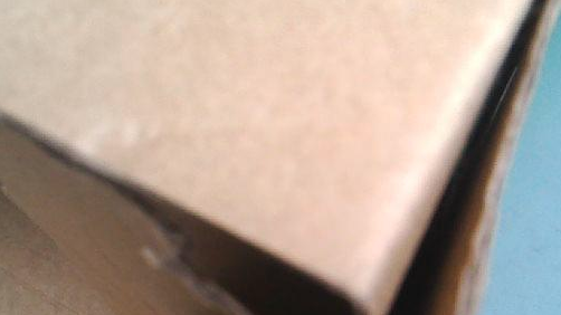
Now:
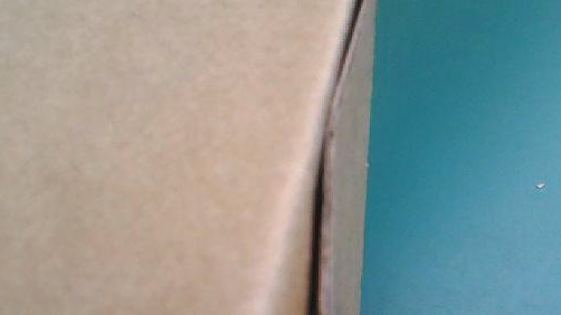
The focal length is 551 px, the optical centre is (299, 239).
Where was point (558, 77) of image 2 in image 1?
out of view
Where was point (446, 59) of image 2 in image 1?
out of view
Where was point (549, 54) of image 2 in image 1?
out of view
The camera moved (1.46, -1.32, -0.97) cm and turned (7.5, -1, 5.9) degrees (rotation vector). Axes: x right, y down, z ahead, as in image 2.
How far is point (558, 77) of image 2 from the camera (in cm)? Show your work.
In image 1: out of view, so can't triangulate
Estimated depth ≈ 29.6 cm
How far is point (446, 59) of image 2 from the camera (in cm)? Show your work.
In image 1: out of view, so can't triangulate
Estimated depth ≈ 31.3 cm
